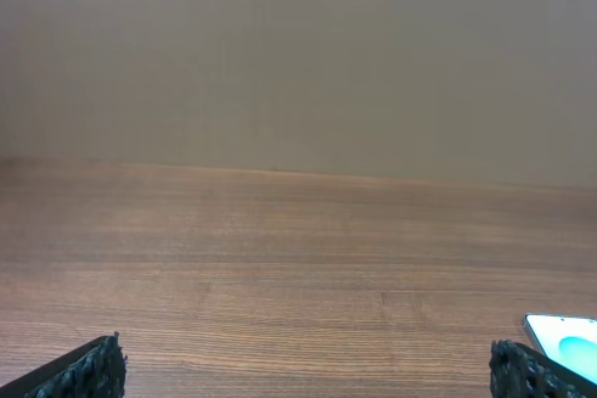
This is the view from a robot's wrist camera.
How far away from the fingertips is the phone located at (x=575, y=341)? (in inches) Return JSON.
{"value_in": 13}
